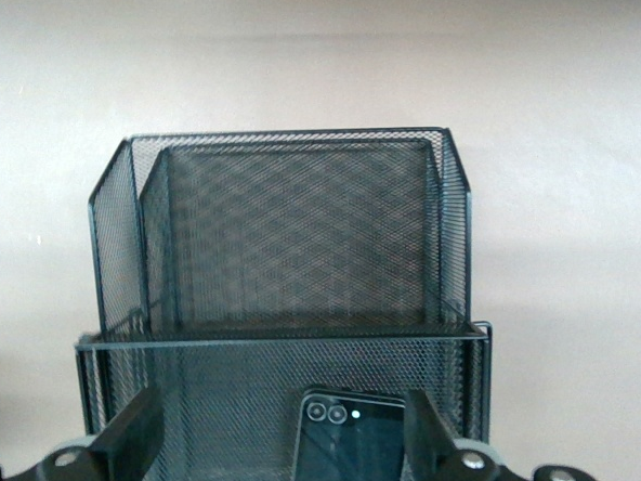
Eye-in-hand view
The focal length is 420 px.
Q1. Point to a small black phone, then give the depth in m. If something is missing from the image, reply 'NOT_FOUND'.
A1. (x=348, y=452), 0.264 m

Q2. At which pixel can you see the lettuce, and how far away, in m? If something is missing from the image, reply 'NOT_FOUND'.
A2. NOT_FOUND

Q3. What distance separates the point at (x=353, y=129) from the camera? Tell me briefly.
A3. The depth of the point at (x=353, y=129) is 0.316 m.

